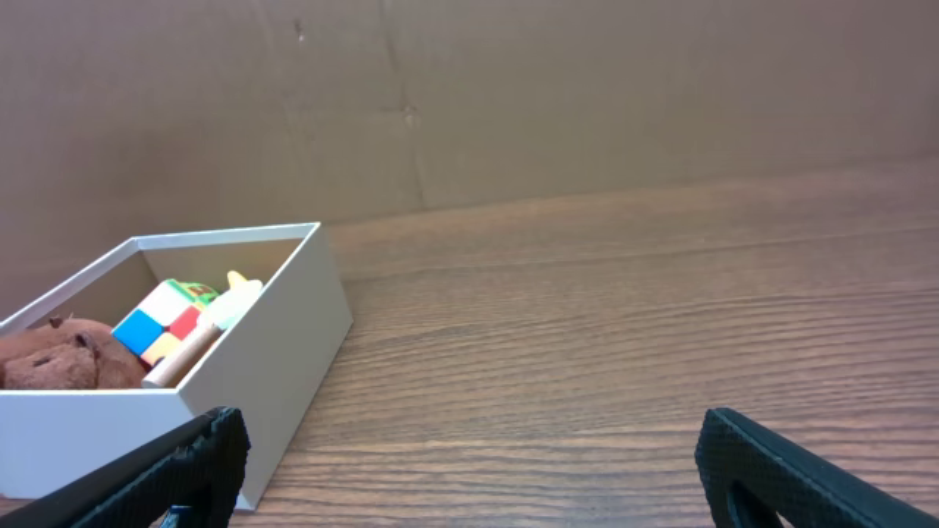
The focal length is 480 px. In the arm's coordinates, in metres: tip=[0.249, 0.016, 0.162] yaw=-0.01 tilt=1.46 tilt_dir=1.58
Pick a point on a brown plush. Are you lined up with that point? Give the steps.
Brown plush: at (66, 354)
Where the gripper would land if it went straight down: below the image
Error right in the image ≈ -0.265 m
Error up in the image ≈ 0.155 m
Image right, in the arm's axes = (cos(yaw), sin(yaw)) = (cos(-0.01), sin(-0.01)) = (1.000, -0.010)
Image up, in the arm's axes = (-sin(yaw), cos(yaw)) = (0.010, 1.000)
Move = error right × image right + error up × image up = -0.265 × (1.000, -0.010) + 0.155 × (0.010, 1.000) = (-0.263, 0.158) m
Goal = tip + move = (0.249, 0.016) + (-0.263, 0.158) = (-0.014, 0.174) m
Length of the move = √((-0.263)² + 0.158²) = 0.307 m
Lined up (within 0.02 m)? 0.307 ≥ 0.02, so no
